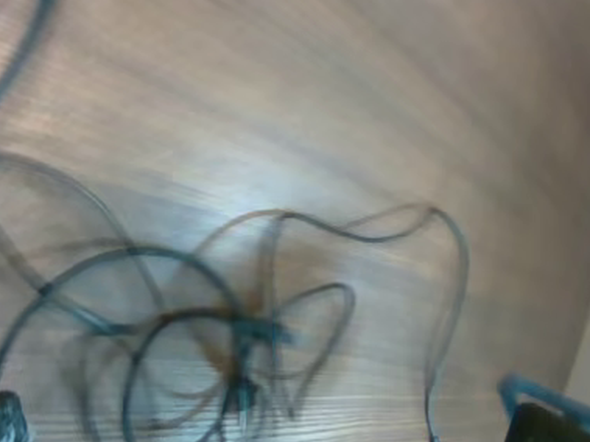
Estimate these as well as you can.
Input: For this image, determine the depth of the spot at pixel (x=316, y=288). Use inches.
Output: 14.6 in
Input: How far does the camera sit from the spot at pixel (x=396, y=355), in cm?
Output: 46.4 cm
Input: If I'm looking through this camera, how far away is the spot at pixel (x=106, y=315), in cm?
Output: 26.2 cm
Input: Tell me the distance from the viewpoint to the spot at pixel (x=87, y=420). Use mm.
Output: 264 mm
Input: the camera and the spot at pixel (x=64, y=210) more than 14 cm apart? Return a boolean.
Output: true
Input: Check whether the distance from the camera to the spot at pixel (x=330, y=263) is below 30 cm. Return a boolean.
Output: false
